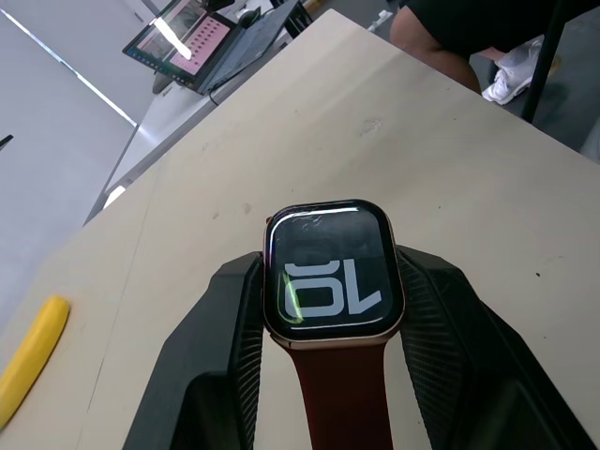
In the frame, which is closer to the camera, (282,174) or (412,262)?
(412,262)

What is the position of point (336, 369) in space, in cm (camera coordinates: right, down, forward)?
(0.8, 3.3, 8.4)

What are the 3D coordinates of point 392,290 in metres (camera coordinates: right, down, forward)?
(0.021, 0.015, 0.084)

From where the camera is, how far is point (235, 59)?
3.634ft

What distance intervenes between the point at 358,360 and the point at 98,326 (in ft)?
1.523

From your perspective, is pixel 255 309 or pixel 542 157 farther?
pixel 542 157

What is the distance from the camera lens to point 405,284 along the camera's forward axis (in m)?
0.087

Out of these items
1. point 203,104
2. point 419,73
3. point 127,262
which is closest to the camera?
point 419,73

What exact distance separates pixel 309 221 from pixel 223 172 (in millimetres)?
414

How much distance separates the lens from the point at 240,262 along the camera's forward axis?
0.090m

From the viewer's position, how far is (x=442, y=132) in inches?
10.29

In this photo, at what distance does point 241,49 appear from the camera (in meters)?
1.145

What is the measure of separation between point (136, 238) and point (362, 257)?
0.532m

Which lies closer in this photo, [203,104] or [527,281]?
[527,281]

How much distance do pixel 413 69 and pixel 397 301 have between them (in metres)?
0.317

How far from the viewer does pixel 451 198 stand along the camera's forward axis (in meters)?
0.221

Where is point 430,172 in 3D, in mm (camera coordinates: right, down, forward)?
(88, -35, 245)

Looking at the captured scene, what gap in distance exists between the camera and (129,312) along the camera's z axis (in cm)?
41.8

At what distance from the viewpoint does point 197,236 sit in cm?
41.8

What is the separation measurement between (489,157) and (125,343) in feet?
1.230

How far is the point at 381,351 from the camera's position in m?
0.083

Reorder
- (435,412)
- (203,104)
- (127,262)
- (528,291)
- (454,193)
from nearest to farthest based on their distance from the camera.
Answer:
(435,412) < (528,291) < (454,193) < (127,262) < (203,104)

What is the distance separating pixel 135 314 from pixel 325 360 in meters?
0.377
